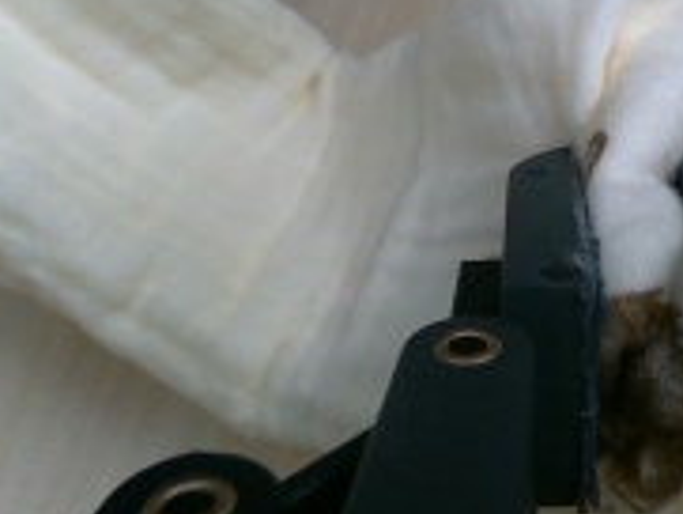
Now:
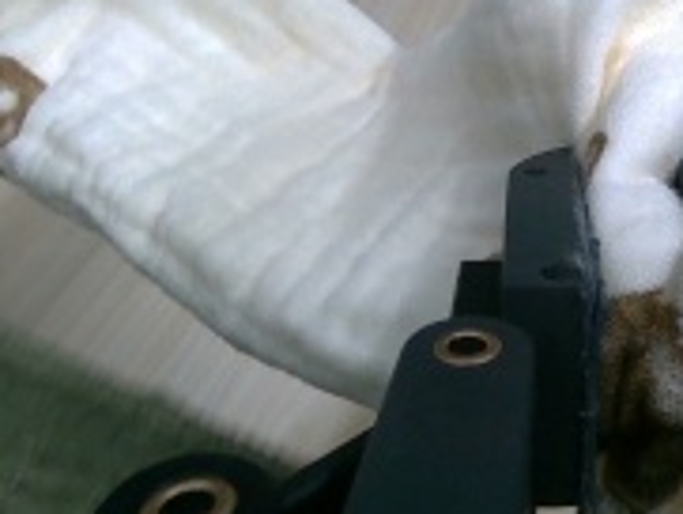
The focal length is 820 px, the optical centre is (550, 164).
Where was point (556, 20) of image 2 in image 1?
moved
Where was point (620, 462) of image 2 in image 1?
on the gripper
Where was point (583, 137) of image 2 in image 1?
moved
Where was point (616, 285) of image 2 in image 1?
moved
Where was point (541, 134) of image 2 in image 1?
moved
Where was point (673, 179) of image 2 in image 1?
moved
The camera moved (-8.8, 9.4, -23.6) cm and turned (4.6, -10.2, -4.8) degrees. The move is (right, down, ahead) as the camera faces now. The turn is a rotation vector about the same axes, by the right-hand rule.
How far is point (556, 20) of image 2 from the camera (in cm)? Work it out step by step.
Match in image 1: it moved, so can't triangulate
Depth by eye ≈ 12.3 cm
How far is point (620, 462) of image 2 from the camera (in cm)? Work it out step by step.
Match in image 1: it moves with the camera, so can't triangulate
Depth by eye ≈ 8.7 cm
